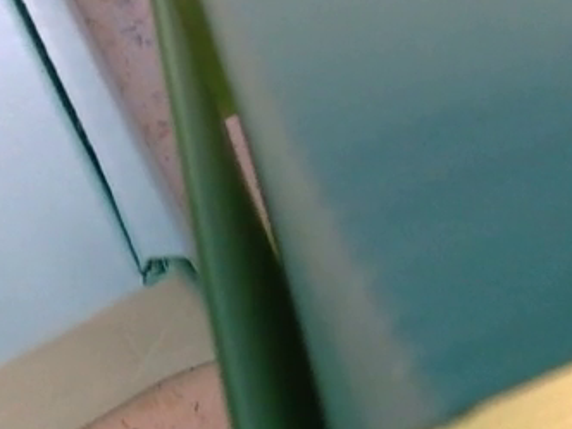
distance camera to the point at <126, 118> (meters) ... 0.107
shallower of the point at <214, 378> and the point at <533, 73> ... point at <533, 73>
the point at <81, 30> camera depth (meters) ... 0.113
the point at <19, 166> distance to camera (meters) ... 0.104
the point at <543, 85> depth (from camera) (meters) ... 0.059
